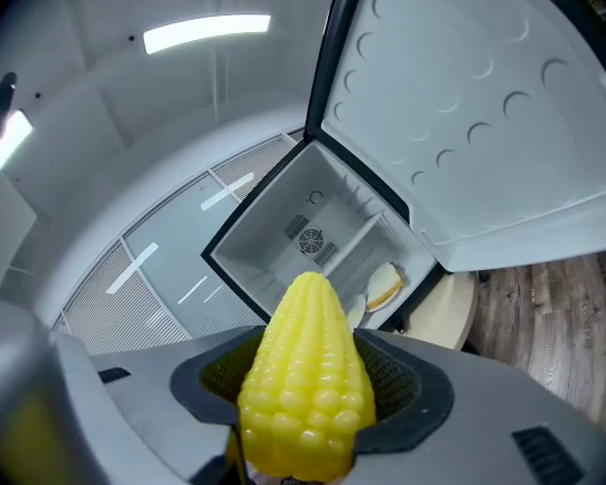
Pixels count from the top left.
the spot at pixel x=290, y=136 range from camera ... 87 in
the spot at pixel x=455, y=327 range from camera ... 9 in
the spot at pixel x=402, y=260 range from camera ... 18 in
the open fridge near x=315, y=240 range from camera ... 22 in
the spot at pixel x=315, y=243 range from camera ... 22 in
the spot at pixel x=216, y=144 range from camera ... 71 in
